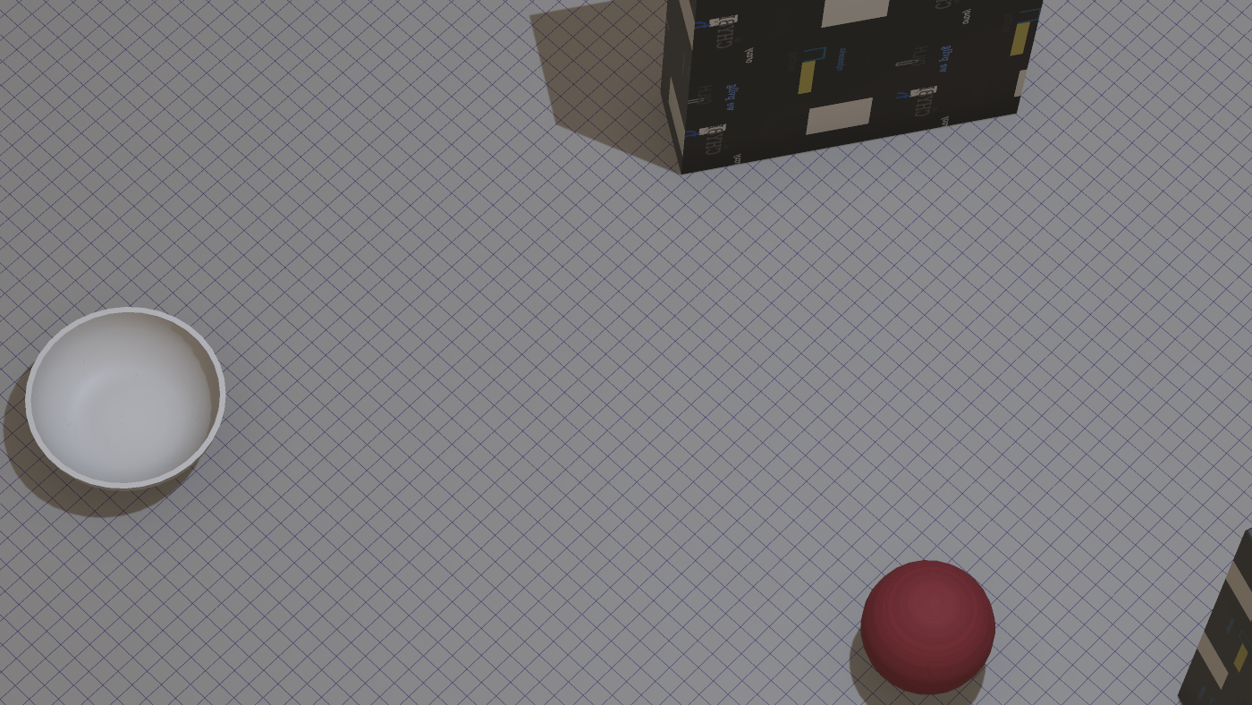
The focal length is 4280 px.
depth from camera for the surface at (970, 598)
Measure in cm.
214
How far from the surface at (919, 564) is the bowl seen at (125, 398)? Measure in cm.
43
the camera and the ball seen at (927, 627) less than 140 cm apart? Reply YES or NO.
NO
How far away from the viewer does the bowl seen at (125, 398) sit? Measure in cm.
224
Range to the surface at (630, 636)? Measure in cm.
220
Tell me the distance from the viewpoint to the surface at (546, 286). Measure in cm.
228
